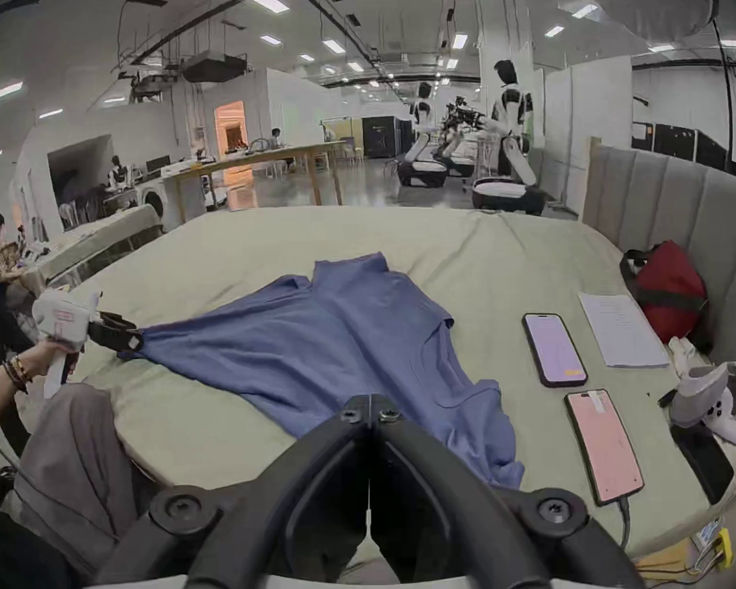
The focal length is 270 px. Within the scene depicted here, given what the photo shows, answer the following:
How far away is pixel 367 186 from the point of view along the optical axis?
406.8cm

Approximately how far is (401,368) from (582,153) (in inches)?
127.89

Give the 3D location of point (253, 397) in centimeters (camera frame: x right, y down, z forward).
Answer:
(-15.7, 14.1, 33.4)

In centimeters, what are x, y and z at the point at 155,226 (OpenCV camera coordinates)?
(-178.9, -54.9, 177.3)

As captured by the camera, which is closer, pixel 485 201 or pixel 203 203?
pixel 485 201

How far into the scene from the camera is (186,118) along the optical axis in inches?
210.75

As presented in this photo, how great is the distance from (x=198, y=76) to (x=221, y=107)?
1392mm

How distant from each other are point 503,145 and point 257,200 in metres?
3.84

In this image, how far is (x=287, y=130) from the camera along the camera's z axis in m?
6.49

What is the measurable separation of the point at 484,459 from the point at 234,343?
1.331 feet

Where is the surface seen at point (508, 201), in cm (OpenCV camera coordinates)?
(125.4, -81.5, 210.6)

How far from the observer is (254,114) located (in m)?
5.76

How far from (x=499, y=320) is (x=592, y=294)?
267mm

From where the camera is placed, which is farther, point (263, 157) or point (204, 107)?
point (204, 107)

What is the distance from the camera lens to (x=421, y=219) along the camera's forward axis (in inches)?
37.68

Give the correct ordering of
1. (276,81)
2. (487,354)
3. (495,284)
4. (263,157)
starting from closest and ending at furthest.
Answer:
(487,354) < (495,284) < (263,157) < (276,81)

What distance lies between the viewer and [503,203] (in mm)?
2135

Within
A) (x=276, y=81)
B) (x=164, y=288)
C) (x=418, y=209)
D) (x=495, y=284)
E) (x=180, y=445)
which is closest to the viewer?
(x=180, y=445)

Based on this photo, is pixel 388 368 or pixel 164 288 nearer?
pixel 388 368

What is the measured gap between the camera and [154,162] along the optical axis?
510.7 centimetres

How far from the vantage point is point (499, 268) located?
60.0 centimetres

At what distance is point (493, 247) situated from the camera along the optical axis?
0.70m

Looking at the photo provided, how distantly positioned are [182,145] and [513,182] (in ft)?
27.05
